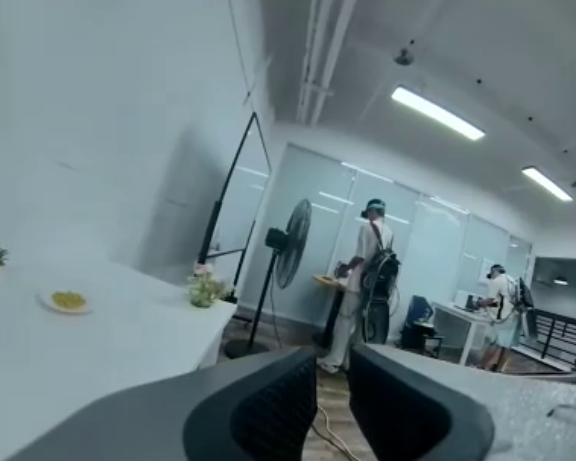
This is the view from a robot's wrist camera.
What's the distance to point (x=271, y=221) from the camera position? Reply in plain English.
Point (x=271, y=221) appears at a camera distance of 3.450m.

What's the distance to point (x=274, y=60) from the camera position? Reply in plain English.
Point (x=274, y=60) appears at a camera distance of 2.263m.

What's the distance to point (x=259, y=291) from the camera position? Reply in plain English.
Point (x=259, y=291) appears at a camera distance of 3.384m.

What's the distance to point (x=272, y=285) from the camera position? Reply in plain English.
Point (x=272, y=285) appears at a camera distance of 3.370m.

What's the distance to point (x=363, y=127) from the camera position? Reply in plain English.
Point (x=363, y=127) appears at a camera distance of 3.511m.

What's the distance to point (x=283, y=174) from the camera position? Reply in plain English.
Point (x=283, y=174) appears at a camera distance of 3.489m.

